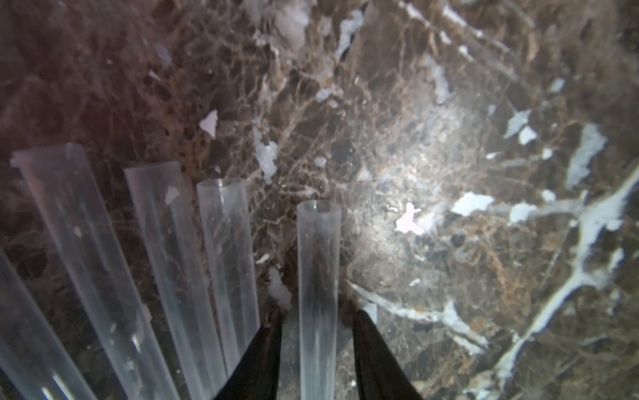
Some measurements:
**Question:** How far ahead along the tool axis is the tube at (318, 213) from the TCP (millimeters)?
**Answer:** Approx. 9 mm.

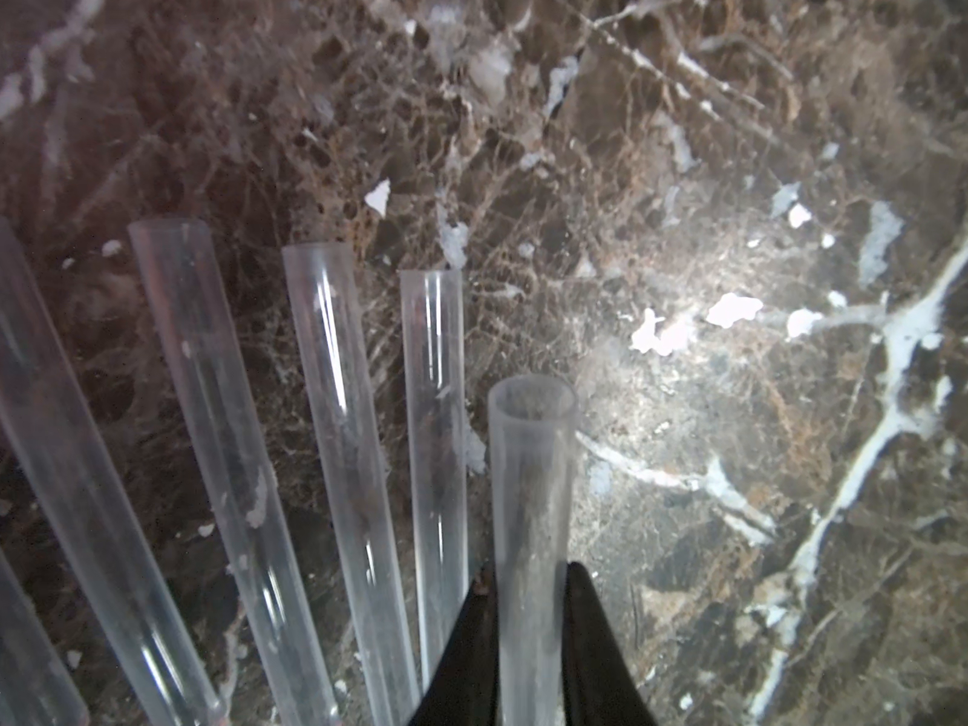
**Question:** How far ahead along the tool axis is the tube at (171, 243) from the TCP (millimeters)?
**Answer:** Approx. 44 mm.

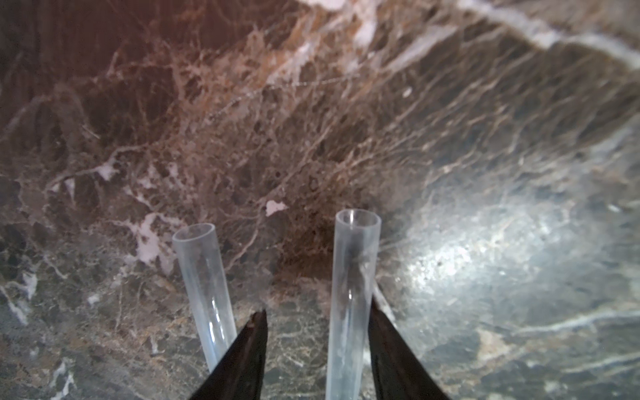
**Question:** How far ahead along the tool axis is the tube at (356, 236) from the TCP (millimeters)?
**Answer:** Approx. 7 mm.

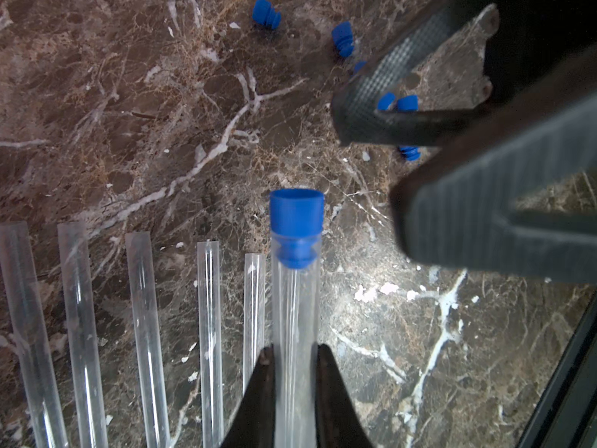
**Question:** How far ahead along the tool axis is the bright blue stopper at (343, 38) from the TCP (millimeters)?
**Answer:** Approx. 186 mm.

